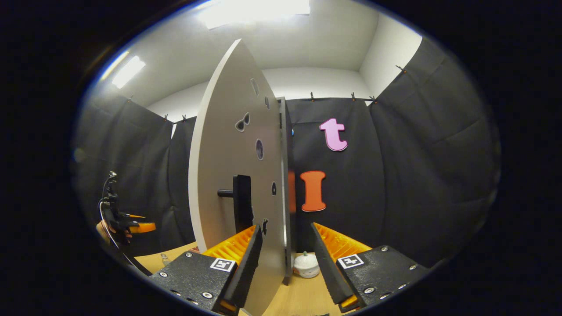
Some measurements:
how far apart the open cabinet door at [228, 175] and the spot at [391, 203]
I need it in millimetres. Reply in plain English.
In the real scene, the open cabinet door at [228, 175] and the spot at [391, 203] are separated by 981 mm, point to point.
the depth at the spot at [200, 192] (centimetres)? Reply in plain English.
The range from the camera to the spot at [200, 192] is 11.5 cm.
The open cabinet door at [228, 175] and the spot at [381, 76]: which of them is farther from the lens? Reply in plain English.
Of the open cabinet door at [228, 175] and the spot at [381, 76], the one with the larger depth is the spot at [381, 76].
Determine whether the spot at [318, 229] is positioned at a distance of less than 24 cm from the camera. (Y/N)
Y
